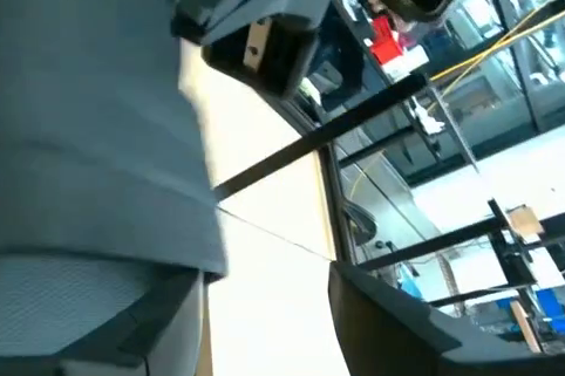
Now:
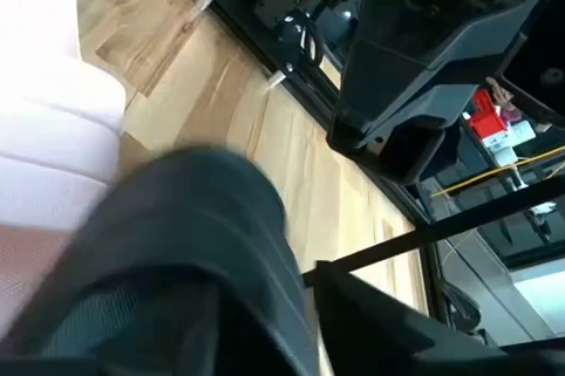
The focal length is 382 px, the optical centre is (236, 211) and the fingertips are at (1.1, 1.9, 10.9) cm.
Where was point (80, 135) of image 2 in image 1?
out of view
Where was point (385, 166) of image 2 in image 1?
[263, 78]
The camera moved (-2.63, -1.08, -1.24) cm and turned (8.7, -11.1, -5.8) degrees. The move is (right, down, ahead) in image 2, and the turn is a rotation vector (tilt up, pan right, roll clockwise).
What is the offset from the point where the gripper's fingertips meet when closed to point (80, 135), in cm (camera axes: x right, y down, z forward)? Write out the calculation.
Match in image 1: out of view, so can't triangulate
Estimated depth ~ 14.6 cm
Right of the camera = (x - centre x) * depth / focal length = (80 - 236) * 14.6 / 382 = -6.0 cm
Down from the camera = (y - centre y) * depth / focal length = (135 - 211) * 14.6 / 382 = -2.9 cm
From the fingertips = (right, down, depth) - fingertips = (-6.0, -2.9, 14.6) - (1.1, 1.9, 10.9) = (-7.1, -4.8, 3.7) cm
Between the fingers? no
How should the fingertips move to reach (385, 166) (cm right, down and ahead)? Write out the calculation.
Match in image 1: (263, 78)
Lens distortion: small
Corrected for the turn = (263, 78) rotated by (-8.7, 11.1, 5.8) degrees = (347, 144)
Shift in x = 347 - 385 = -38 px
Pixels from centre = 347 - 236 = 111 px
Depth = (focal length * move right - pixels from centre * move ahead) / shift = (382 * (-2.63) - 111 * (-1.24)) / (-38) = (-1004.66 - (-137.64)) / (-38) = -867.02 / (-38) = 22.8 cm
Right of the camera = (x - centre x) * depth / focal length = (385 - 236) * 22.8 / 382 = 8.9 cm
Down from the camera = (y - centre y) * depth / focal length = (166 - 211) * 22.8 / 382 = -2.7 cm
From the fingertips = (right, down, depth) - fingertips = (8.9, -2.7, 22.8) - (1.1, 1.9, 10.9) = (7.8, -4.6, 11.9) cm
Between the fingers? no
